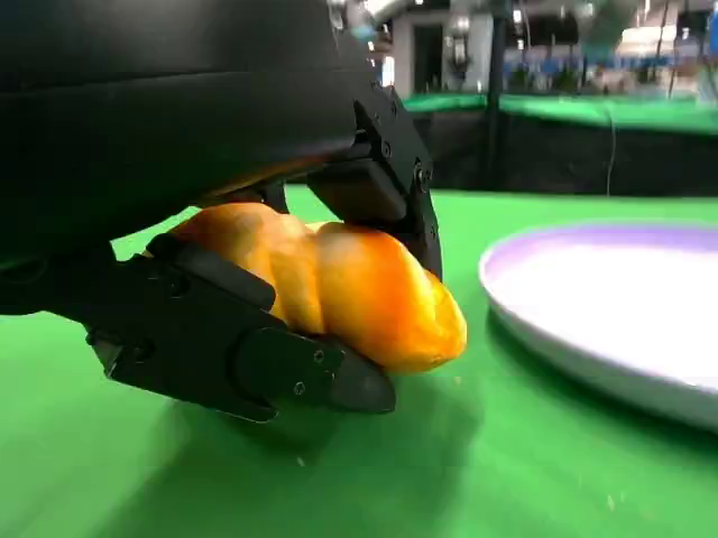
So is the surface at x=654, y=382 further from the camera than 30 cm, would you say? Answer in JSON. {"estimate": false}
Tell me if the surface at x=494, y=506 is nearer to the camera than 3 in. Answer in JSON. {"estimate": false}
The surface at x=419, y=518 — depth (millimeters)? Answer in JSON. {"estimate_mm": 118}
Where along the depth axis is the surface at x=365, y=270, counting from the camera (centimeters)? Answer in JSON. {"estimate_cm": 11.7}
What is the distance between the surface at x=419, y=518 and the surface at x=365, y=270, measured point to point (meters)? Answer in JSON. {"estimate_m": 0.068}
